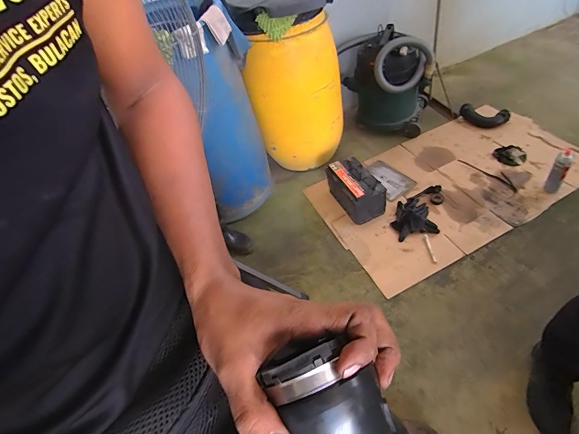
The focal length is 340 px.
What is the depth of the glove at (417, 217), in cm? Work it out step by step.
Endpoints: (397, 202), (439, 232)
Physical size: about 24.4 cm
Size in the image = sqrt((439 - 397)^2 + (232 - 202)^2) = 52 px
Depth = focal length * physical size / size in the image = 340 * 24.4 / 52 = 159.5 cm
